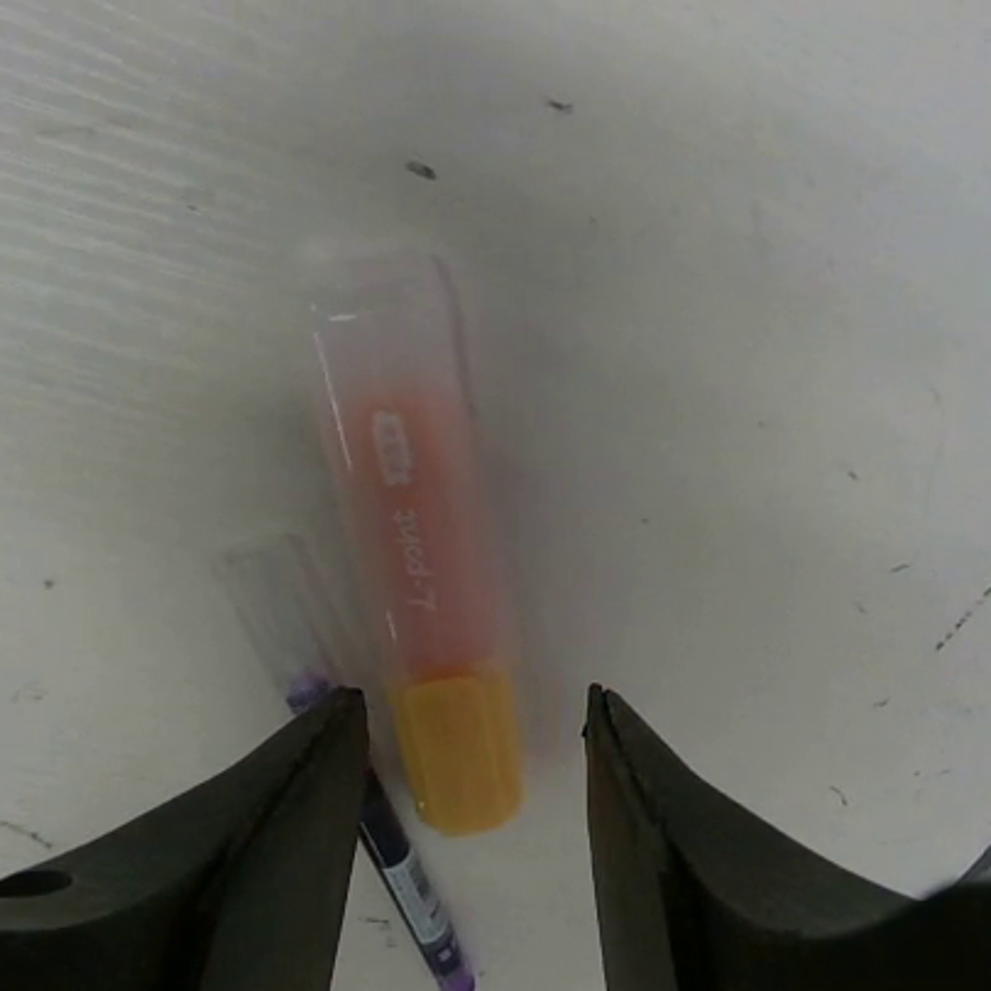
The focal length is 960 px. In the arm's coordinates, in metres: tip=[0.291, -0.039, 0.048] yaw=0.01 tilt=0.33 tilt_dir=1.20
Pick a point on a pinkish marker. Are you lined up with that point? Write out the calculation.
Pinkish marker: at (419, 625)
Going straight down, the gripper lands at: (460, 606)
Offset right in the image: about -0.008 m
Offset up in the image: about -0.003 m
Image right, in the arm's axes = (cos(yaw), sin(yaw)) = (cos(0.01), sin(0.01)) = (1.000, 0.010)
Image up, in the arm's axes = (-sin(yaw), cos(yaw)) = (-0.010, 1.000)
Move = offset right * image right + offset up * image up = -0.008 * (1.000, 0.010) + (-0.003) * (-0.010, 1.000) = (-0.008, -0.003) m
Goal = tip + move = (0.291, -0.039) + (-0.008, -0.003) = (0.283, -0.042) m
Length of the move = sqrt((-0.008)^2 + (-0.003)^2) = 0.009 m
Lined up (within 0.02 m)? 0.009 < 0.02, so yes
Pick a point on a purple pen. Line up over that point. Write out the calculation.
Purple pen: at (395, 867)
Going straight down, the gripper lands at: (460, 606)
Offset right in the image: about -0.017 m
Offset up in the image: about -0.072 m
Image right, in the arm's axes = (cos(yaw), sin(yaw)) = (cos(0.01), sin(0.01)) = (1.000, 0.010)
Image up, in the arm's axes = (-sin(yaw), cos(yaw)) = (-0.010, 1.000)
Move = offset right * image right + offset up * image up = -0.017 * (1.000, 0.010) + (-0.072) * (-0.010, 1.000) = (-0.016, -0.072) m
Goal = tip + move = (0.291, -0.039) + (-0.016, -0.072) = (0.275, -0.111) m
Length of the move = sqrt((-0.016)^2 + (-0.072)^2) = 0.074 m
Lined up to begin with (within 0.02 m)? 0.074 >= 0.02, so no
